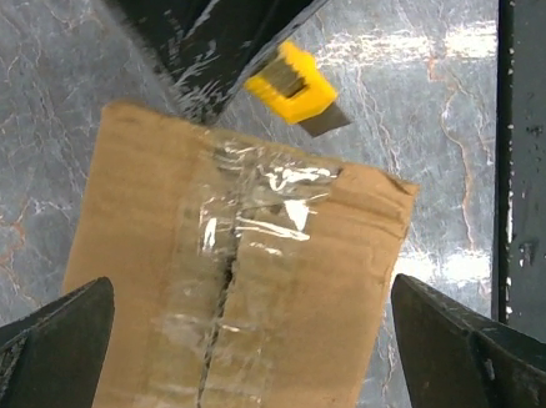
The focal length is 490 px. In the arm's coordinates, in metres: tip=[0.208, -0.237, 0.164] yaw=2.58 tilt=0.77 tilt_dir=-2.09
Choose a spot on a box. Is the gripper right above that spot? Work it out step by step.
Box: at (245, 251)
Spot straight below the gripper: (255, 276)
Offset right in the picture ≈ -0.004 m
Offset up in the picture ≈ 0.010 m
Picture right, in the arm's axes = (cos(yaw), sin(yaw)) = (cos(2.58), sin(2.58)) = (-0.846, 0.533)
Picture up, in the arm's axes = (-sin(yaw), cos(yaw)) = (-0.533, -0.846)
Move = offset right · picture right + offset up · picture up = -0.004 · (-0.846, 0.533) + 0.010 · (-0.533, -0.846) = (-0.002, -0.011) m
Goal = tip + move = (0.208, -0.237) + (-0.002, -0.011) = (0.206, -0.248) m
Length of the move = √((-0.002)² + (-0.011)²) = 0.011 m
Lined up (within 0.02 m)? 0.011 < 0.02, so yes
